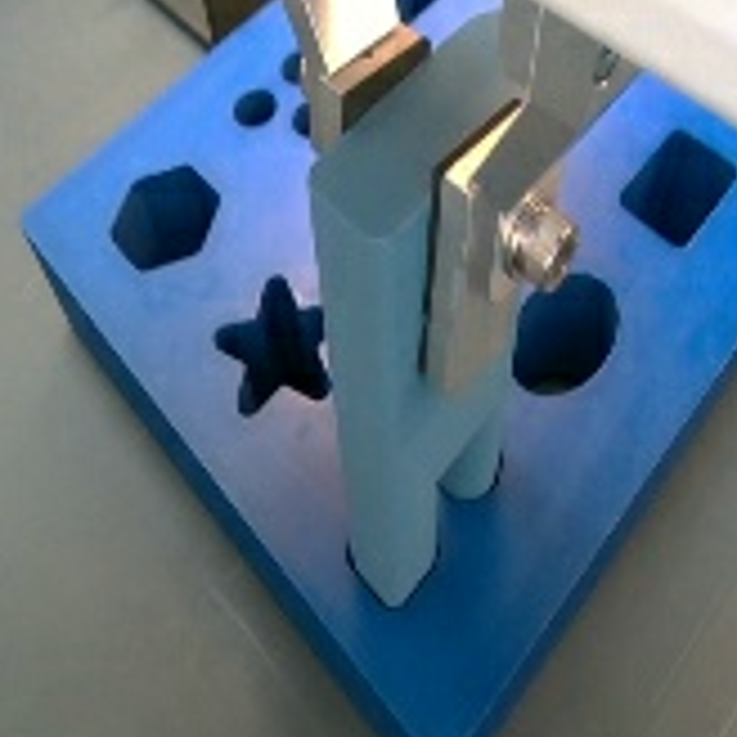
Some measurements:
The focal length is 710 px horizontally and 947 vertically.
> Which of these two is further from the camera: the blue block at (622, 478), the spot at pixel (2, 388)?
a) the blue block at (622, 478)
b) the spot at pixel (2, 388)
b
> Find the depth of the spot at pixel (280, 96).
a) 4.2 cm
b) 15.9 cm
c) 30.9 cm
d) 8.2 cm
c
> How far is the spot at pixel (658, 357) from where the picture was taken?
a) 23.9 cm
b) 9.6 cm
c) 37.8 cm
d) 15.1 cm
a
